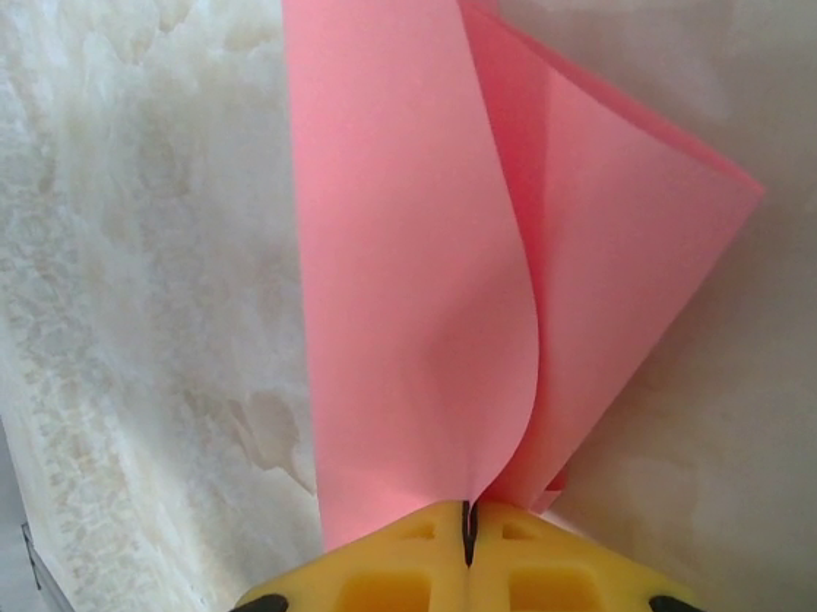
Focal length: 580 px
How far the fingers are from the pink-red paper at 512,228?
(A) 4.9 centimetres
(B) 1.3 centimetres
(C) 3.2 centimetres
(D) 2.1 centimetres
(A)

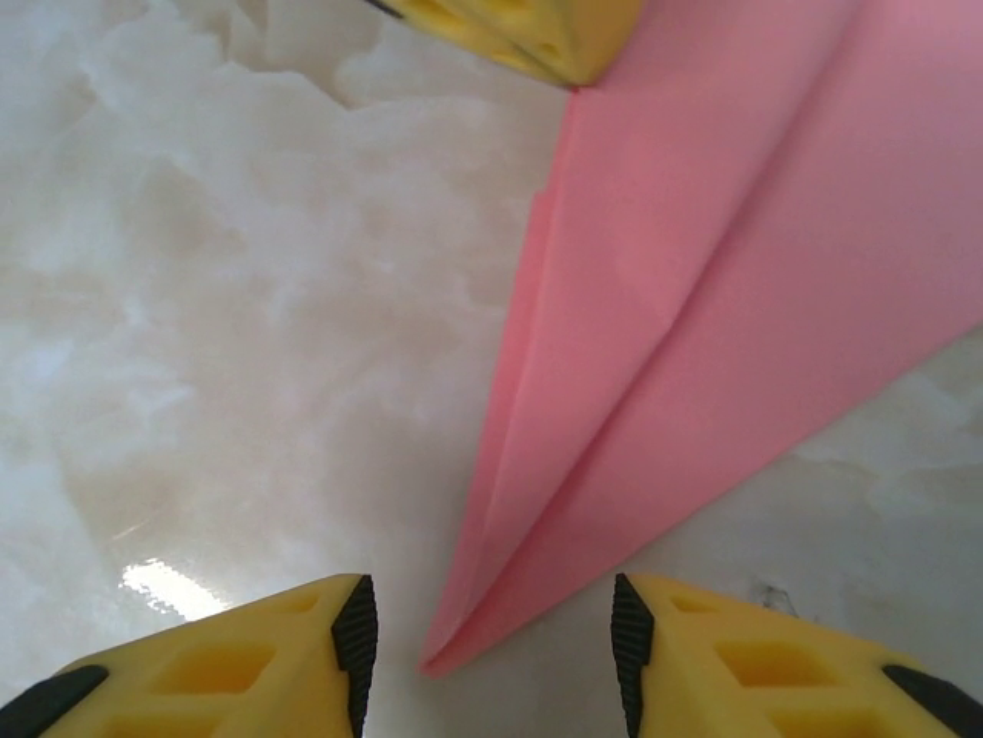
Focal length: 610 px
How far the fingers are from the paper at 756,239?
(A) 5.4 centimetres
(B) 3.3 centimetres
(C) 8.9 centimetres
(C)

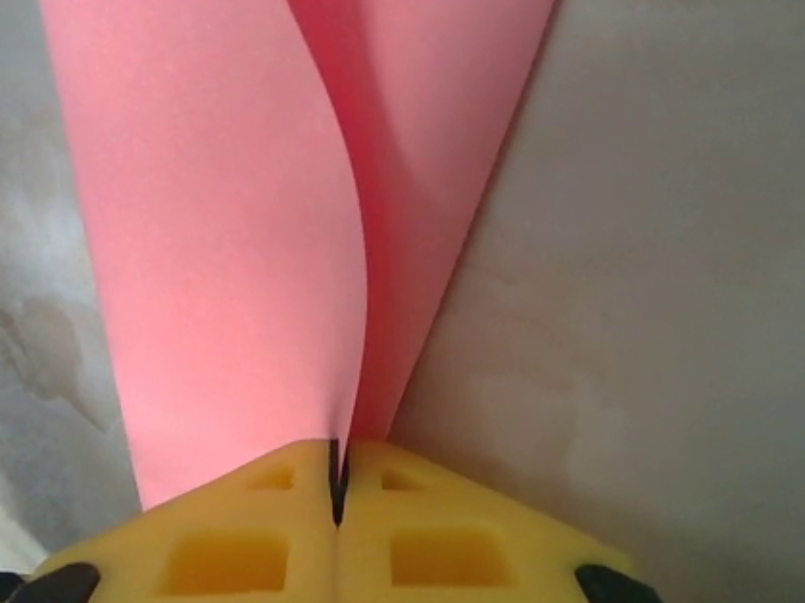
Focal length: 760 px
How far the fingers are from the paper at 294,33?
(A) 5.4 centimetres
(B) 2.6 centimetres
(A)

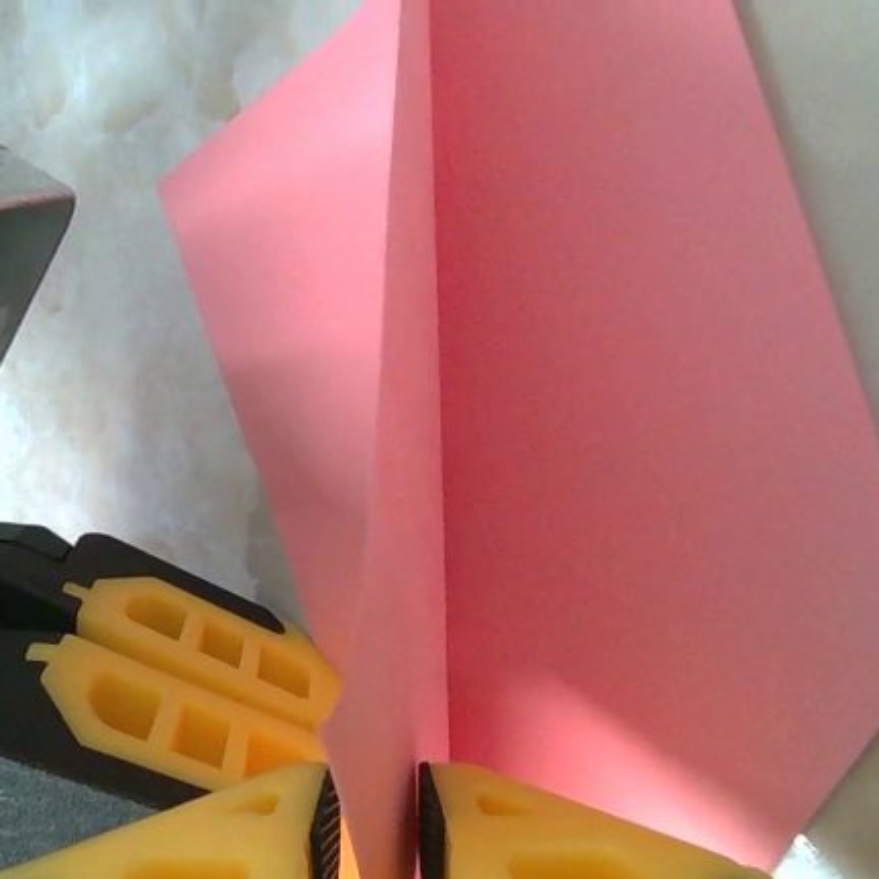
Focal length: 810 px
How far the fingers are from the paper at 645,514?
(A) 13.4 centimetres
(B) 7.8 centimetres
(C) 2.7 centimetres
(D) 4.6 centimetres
(D)

